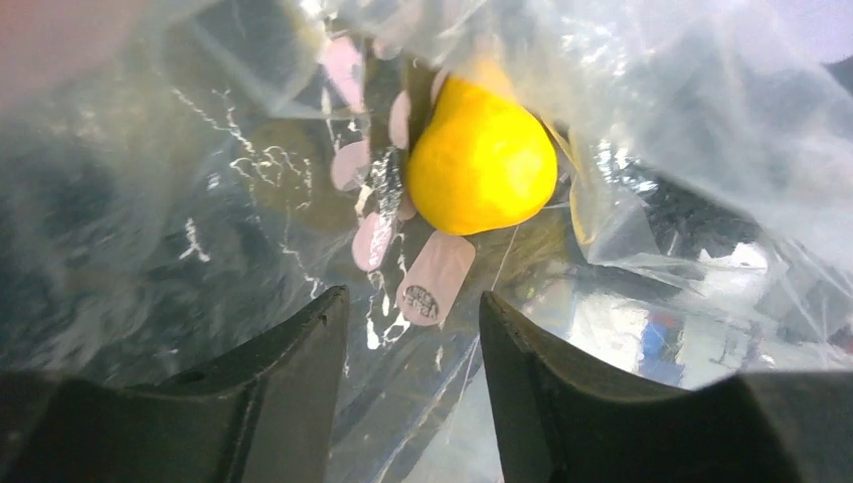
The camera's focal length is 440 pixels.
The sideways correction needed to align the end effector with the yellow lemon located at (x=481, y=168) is 1.1 inches right.
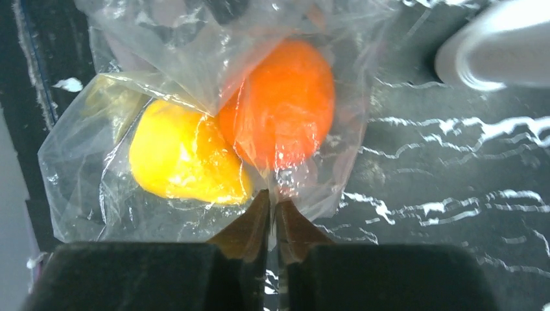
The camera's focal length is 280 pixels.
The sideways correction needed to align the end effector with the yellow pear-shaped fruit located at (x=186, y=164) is 2.1 inches left.
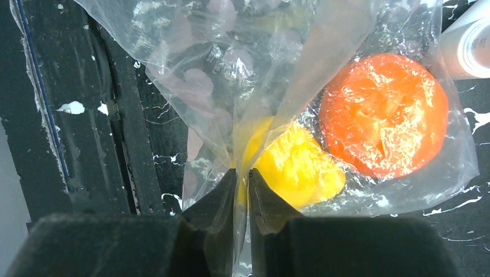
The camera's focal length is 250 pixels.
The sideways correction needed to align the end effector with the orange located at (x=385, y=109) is 3.5 inches right.
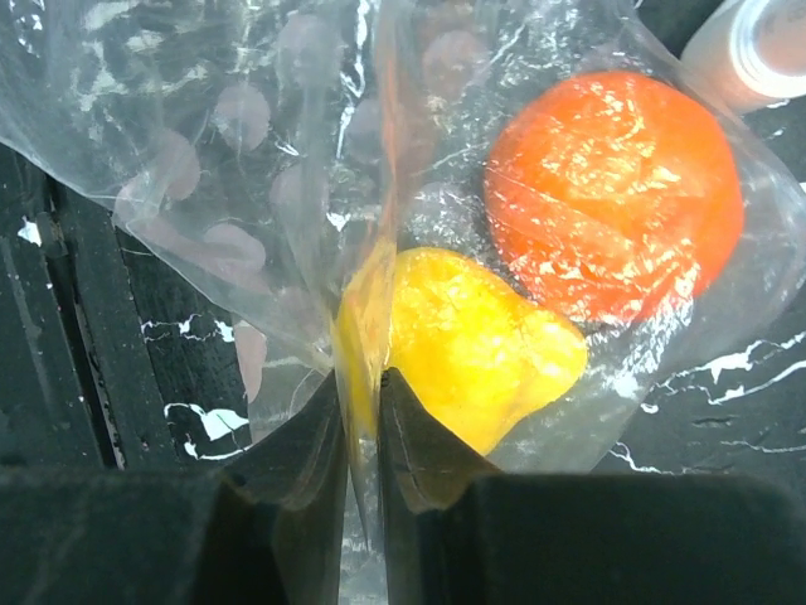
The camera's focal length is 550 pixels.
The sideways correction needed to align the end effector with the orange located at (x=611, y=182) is 3.0 inches right.
